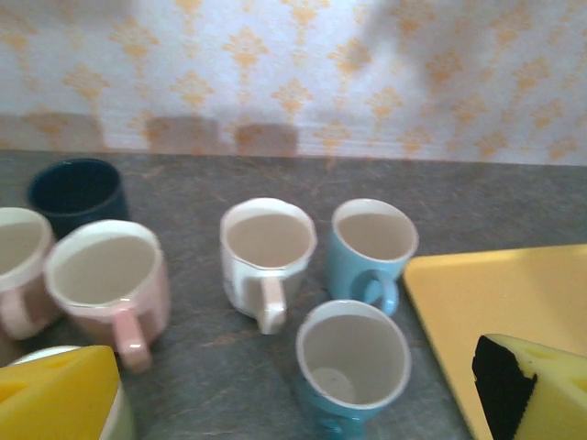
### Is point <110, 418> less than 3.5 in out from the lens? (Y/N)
N.

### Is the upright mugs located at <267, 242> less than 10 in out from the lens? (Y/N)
N.

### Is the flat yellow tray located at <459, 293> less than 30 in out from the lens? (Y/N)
Y.

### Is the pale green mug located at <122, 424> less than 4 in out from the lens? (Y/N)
N.

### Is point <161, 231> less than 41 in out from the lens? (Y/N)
Y.

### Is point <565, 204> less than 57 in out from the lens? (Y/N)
Y.

